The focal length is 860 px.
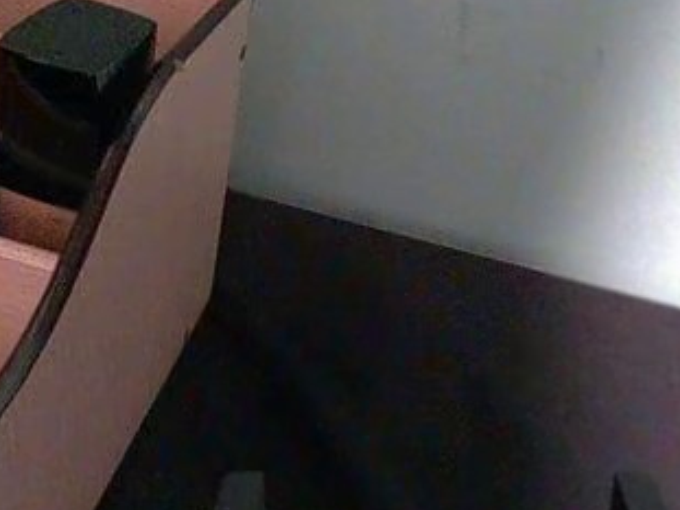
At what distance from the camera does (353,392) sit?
13.09 inches

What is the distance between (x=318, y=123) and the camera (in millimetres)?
416

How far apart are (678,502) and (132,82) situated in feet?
0.83

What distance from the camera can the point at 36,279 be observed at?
0.21 meters

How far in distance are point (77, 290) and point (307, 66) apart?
223mm

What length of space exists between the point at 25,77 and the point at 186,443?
0.478 feet

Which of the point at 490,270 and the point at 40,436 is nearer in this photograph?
the point at 40,436

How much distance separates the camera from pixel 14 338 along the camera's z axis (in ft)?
0.73

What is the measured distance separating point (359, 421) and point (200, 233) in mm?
91

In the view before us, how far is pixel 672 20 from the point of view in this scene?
1.173 ft

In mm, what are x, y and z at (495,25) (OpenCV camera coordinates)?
(68, -101, 372)

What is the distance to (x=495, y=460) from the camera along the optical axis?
12.64 inches

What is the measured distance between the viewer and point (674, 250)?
427 mm

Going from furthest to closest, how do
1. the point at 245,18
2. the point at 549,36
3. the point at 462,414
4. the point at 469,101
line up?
the point at 469,101 > the point at 549,36 > the point at 462,414 > the point at 245,18

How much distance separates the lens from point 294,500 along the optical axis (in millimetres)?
291

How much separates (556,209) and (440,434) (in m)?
0.15

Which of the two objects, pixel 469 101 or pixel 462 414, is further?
pixel 469 101

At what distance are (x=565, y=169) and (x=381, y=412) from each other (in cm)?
15.9

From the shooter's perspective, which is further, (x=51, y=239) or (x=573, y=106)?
(x=573, y=106)

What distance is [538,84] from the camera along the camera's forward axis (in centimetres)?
38.6

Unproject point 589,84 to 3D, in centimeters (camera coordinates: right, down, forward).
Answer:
(11.3, -7.7, 38.2)

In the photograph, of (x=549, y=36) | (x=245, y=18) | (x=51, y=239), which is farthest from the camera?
(x=549, y=36)

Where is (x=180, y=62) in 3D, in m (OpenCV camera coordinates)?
(-0.042, -0.051, 0.228)
